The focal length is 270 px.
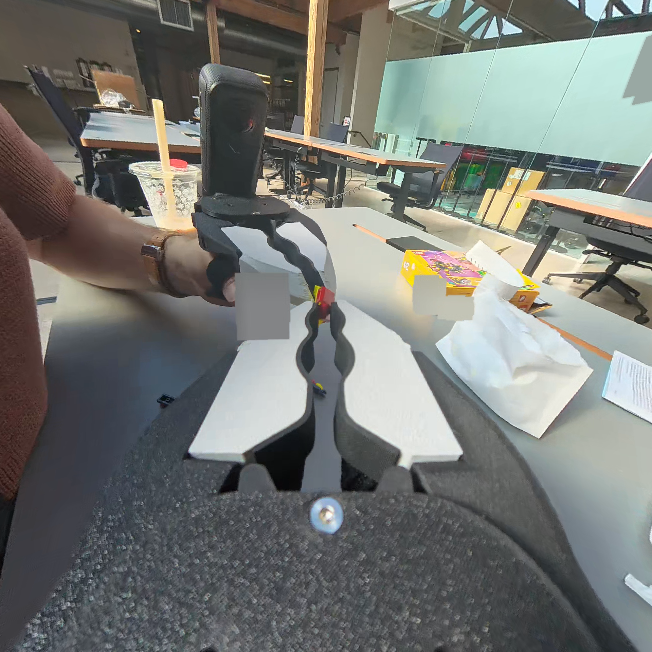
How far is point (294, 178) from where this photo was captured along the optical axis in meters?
3.832

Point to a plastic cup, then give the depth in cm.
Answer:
(165, 190), 41.5 cm

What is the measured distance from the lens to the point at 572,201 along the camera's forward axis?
131.2 cm

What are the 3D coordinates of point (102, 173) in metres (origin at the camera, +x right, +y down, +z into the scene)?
(-1.431, -0.977, 1.748)

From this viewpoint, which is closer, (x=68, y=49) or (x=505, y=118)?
(x=505, y=118)

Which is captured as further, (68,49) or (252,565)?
(68,49)

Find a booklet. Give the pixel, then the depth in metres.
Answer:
[631,384], 0.315 metres

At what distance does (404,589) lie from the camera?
4.1cm

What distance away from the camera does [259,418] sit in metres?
0.071

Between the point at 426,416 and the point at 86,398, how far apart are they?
282 millimetres

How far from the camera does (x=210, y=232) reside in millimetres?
186

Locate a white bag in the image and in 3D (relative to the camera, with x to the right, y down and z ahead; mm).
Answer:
[504,356], at (164, 28, 252)

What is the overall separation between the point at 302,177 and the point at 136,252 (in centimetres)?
435.6

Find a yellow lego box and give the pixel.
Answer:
(455, 275)

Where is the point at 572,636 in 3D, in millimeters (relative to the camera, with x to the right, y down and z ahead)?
(34, 43, 38)

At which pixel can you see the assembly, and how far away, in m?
(324, 299), 0.135 m

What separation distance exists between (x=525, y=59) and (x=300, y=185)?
2909mm

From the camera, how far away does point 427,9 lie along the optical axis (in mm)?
3697

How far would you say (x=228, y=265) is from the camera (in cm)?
18.9

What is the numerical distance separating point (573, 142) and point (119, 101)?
20.530 feet

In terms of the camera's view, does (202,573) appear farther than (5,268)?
No

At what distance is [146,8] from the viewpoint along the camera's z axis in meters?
4.877
